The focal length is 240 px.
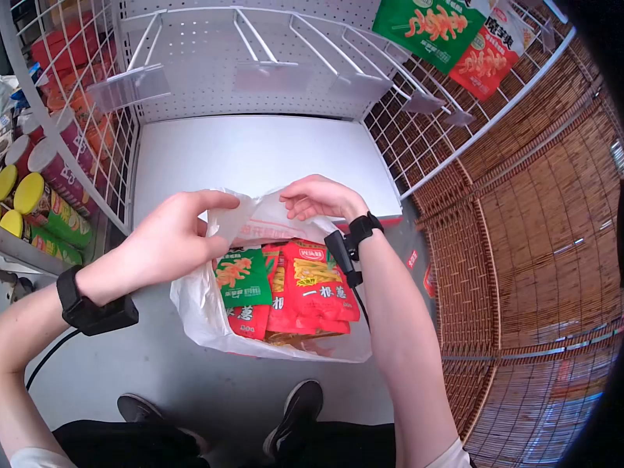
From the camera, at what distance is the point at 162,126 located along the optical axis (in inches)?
19.74

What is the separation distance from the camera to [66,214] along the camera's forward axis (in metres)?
0.239

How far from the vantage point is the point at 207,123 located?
0.554 metres

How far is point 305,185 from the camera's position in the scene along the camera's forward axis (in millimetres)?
383

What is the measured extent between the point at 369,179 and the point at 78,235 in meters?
0.734

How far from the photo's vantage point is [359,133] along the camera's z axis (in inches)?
28.48

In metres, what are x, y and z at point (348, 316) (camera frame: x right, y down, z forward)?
(0.073, 0.155, 0.434)

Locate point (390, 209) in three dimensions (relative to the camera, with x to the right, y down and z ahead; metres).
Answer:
(0.227, -0.068, 0.658)

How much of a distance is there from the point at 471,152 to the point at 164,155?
0.888 metres

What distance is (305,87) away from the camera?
1.899ft

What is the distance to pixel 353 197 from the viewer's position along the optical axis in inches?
14.18

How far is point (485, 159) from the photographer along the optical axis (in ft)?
1.881

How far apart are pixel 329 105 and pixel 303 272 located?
1.733 feet

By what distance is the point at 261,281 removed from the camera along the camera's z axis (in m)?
0.421

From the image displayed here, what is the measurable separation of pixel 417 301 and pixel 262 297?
259 mm

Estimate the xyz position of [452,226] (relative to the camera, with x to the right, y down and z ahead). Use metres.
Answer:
(0.497, -0.025, 0.734)

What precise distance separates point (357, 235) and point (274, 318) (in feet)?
0.692

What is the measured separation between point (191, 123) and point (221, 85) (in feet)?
0.456
